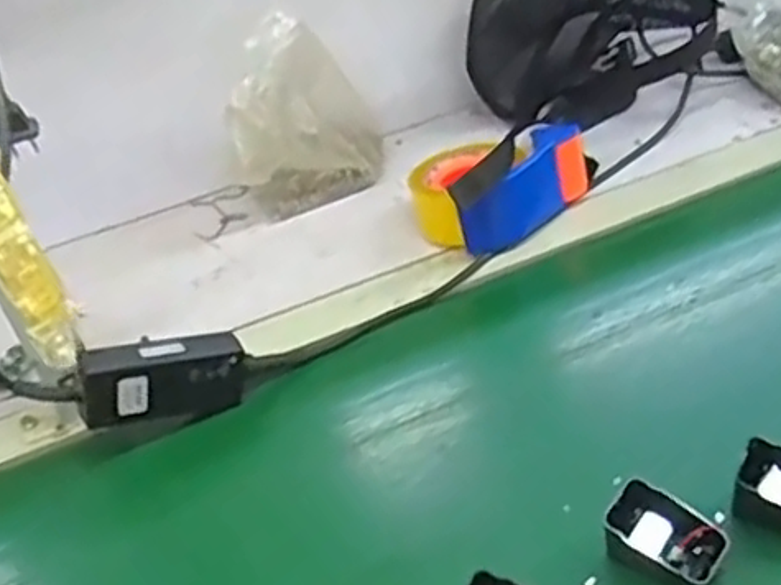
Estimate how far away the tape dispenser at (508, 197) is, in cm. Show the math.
Edge pixels: (416, 219), (593, 167)
True span ≈ 16.4 cm
Span in the image = √((593 − 416)² + (219 − 167)²) = 184 px
Focal length ≈ 950 px
Distance from the camera = focal length × true span / span in the image = 950 × 16.4 / 184 = 84.7 cm
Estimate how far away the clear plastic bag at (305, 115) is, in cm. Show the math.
Edge pixels: (269, 14), (345, 197)
True span ≈ 18.2 cm
Span in the image = √((345 − 269)² + (197 − 14)²) = 198 px
Distance from the camera = focal length × true span / span in the image = 950 × 18.2 / 198 = 87.3 cm
